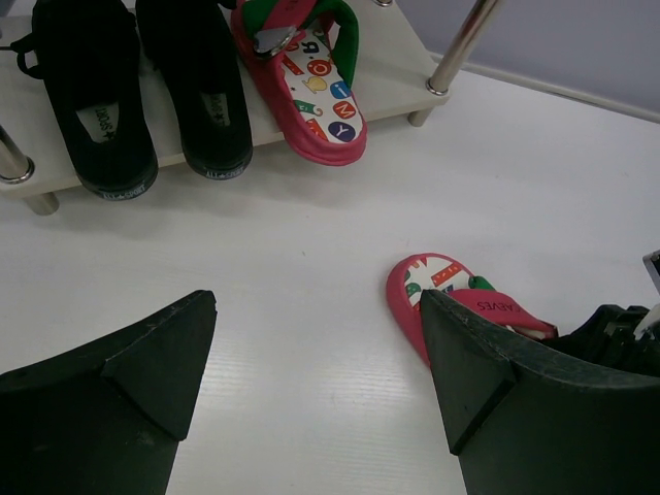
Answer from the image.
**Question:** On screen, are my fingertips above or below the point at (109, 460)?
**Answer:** Above

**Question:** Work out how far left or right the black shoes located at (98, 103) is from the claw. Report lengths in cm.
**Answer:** 20.2 cm left

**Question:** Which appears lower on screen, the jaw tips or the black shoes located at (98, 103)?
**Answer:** The jaw tips

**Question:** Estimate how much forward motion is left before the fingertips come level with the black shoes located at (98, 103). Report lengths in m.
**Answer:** Approx. 0.246 m

